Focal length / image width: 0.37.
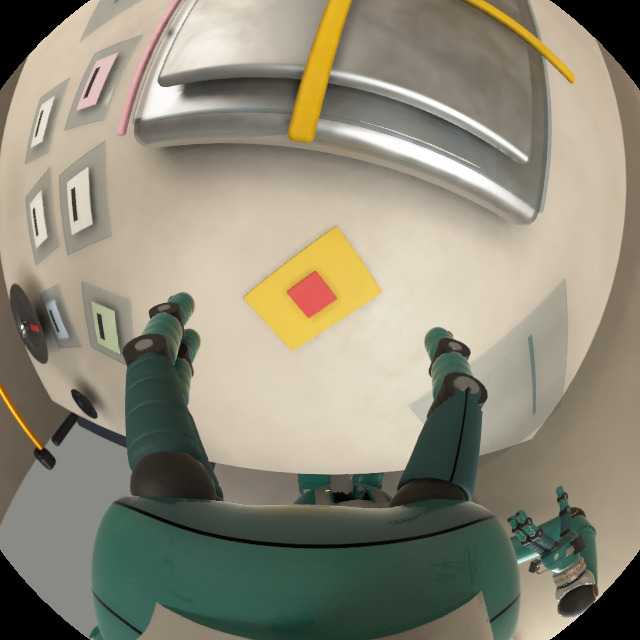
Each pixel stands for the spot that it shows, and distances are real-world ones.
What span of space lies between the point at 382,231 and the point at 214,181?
0.186 m

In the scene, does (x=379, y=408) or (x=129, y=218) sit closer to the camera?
(x=129, y=218)

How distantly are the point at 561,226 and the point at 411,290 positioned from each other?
0.297 metres

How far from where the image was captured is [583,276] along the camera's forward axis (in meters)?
0.244

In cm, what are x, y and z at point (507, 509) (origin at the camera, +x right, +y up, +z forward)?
(76.9, -77.7, 52.6)

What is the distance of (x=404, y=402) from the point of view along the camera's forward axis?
34.0cm

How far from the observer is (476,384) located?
7.6 cm

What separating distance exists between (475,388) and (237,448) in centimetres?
44.4

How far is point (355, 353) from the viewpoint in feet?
0.972

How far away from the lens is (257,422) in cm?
35.4

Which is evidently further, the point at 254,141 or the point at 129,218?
the point at 129,218

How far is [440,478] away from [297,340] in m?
0.246

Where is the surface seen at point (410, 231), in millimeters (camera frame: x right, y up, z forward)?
(97, 95, 230)

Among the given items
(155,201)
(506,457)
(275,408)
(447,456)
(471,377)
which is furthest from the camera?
(506,457)

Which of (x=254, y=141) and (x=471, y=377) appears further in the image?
(x=254, y=141)

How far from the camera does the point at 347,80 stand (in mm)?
107

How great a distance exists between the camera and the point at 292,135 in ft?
0.391

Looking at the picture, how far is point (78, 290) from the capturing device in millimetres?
244

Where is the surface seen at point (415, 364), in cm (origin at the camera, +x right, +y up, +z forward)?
(13.2, -6.2, 30.7)

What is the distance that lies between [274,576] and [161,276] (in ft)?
1.016

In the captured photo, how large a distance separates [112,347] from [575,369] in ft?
3.318

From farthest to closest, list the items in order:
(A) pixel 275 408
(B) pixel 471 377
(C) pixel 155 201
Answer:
(A) pixel 275 408 > (C) pixel 155 201 > (B) pixel 471 377

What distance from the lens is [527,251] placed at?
0.234 metres
